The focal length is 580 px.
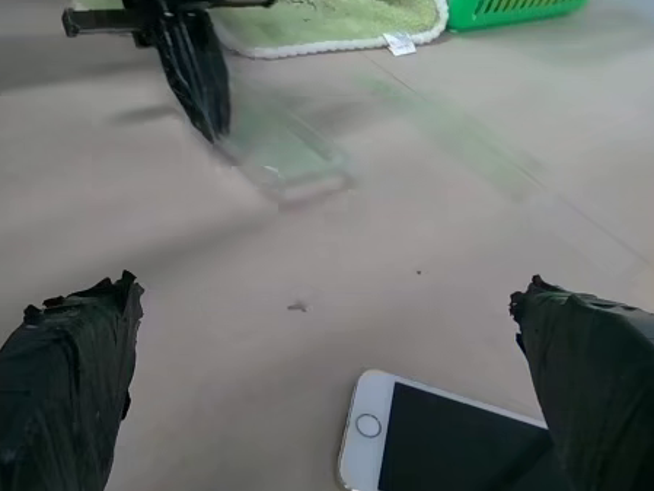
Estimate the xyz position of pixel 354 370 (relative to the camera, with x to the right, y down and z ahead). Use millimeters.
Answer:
(11, 52, 238)

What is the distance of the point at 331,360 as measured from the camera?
239mm

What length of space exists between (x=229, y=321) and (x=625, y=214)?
24.6 cm

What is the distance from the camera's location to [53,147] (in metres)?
0.30

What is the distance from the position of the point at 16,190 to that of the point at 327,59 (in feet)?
0.82

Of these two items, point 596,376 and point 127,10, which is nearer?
point 596,376

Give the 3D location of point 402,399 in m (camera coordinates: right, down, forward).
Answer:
(0.029, 0.060, 0.226)

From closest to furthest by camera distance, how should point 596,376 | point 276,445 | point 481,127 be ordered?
1. point 596,376
2. point 276,445
3. point 481,127

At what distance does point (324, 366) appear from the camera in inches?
9.29

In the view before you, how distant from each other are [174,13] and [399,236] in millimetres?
165

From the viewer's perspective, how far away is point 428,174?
34.6 cm

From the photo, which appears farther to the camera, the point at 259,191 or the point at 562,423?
the point at 259,191

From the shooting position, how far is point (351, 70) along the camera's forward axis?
16.81 inches

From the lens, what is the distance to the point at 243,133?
339mm

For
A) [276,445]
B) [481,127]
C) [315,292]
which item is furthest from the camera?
[481,127]

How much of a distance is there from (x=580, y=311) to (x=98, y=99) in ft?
1.05

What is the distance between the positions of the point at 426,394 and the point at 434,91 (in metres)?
0.26

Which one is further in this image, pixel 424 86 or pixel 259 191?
pixel 424 86

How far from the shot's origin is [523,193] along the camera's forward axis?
35.0cm

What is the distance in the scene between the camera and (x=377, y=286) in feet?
0.90

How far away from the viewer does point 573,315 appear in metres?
0.09

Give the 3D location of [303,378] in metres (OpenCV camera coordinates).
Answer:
(-0.009, 0.053, 0.230)

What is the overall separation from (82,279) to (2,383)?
0.20 m
